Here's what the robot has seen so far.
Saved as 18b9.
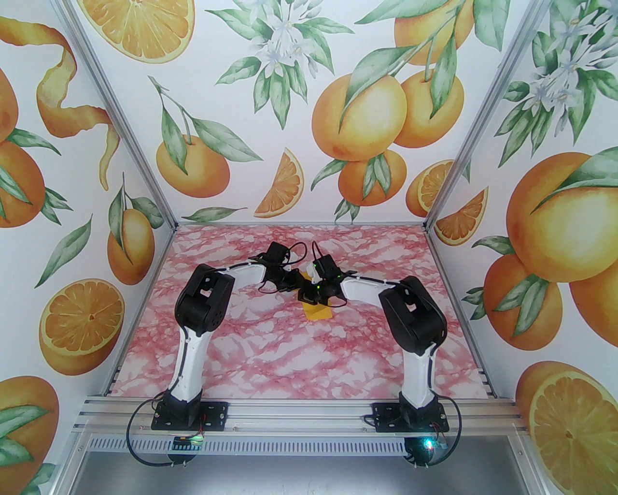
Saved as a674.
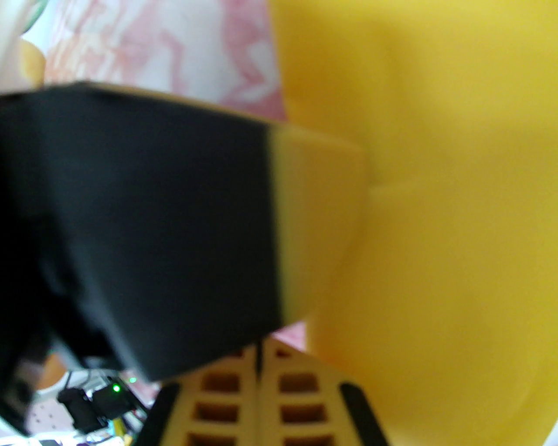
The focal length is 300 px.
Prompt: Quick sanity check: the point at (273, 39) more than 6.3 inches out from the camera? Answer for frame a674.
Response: No

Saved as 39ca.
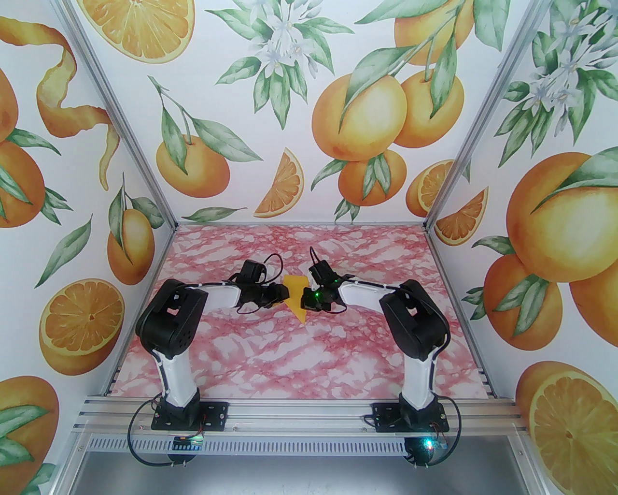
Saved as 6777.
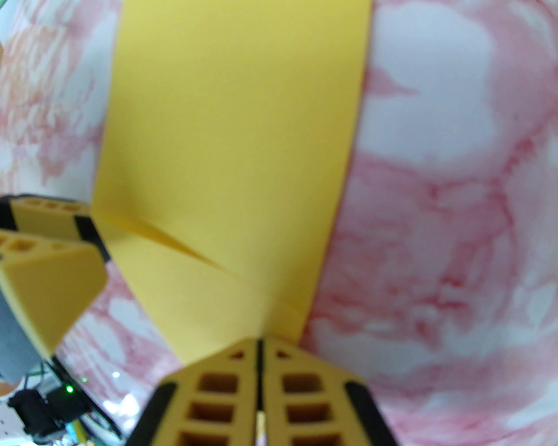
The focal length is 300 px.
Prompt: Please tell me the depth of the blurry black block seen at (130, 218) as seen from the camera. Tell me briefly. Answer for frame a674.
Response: Looks like 1.3 inches.

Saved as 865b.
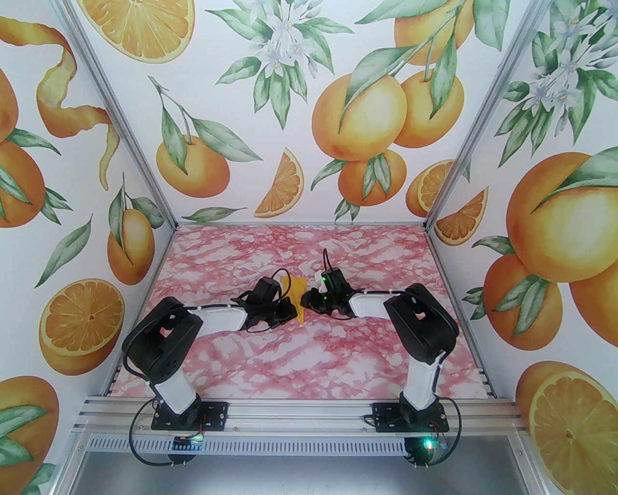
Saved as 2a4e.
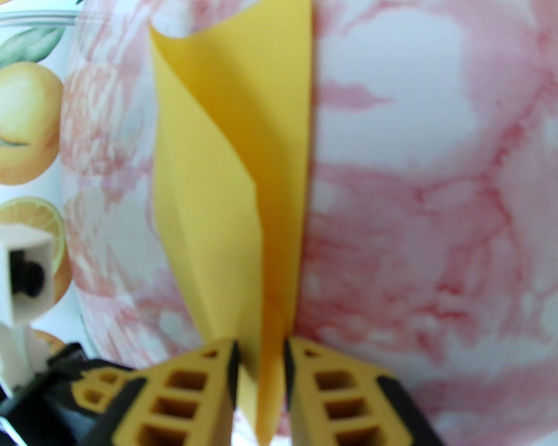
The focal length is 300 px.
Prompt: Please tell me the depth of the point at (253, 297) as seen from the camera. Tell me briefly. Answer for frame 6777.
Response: It's roughly 3.5 inches from the lens.

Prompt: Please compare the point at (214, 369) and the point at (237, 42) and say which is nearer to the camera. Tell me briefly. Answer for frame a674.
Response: I'd say the point at (214, 369).

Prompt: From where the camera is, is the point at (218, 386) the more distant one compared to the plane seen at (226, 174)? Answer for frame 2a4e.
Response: No

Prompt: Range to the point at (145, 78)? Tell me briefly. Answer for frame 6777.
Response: 3.7 inches from the camera.

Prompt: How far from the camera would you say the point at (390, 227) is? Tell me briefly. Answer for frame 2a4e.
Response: Close to 2.6 inches.

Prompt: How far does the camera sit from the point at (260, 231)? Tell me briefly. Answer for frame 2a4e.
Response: Roughly 3.3 inches.

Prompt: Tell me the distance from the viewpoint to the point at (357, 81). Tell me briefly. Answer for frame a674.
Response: About 2.8 inches from the camera.

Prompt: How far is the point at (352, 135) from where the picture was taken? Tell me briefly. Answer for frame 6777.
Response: 2.6 inches from the camera.

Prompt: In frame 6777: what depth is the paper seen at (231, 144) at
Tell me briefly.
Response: It's 3.3 inches away.

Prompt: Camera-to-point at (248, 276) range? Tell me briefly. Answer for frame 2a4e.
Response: 3.5 inches, roughly.

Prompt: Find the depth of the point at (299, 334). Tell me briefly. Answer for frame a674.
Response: Roughly 4.1 inches.

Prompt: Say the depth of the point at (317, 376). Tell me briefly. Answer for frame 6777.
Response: I'd say 2.6 inches.

